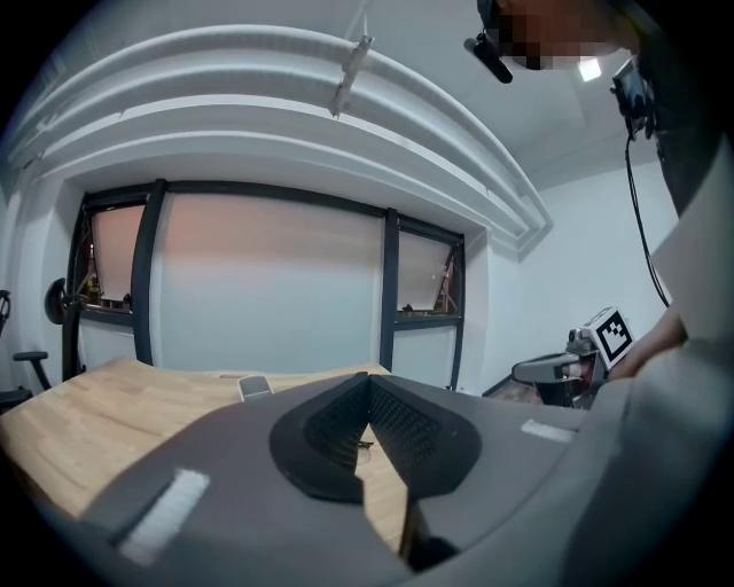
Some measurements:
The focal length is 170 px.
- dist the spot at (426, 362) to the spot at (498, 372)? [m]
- ~1.028 metres
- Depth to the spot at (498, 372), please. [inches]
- About 64.9 inches from the camera.
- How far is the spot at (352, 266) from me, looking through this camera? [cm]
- About 125.3 centimetres from the camera.
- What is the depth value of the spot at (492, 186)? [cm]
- Roughly 109.7 centimetres.
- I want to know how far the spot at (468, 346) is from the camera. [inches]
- It's roughly 62.6 inches from the lens.
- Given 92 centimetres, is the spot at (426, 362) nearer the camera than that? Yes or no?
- No.
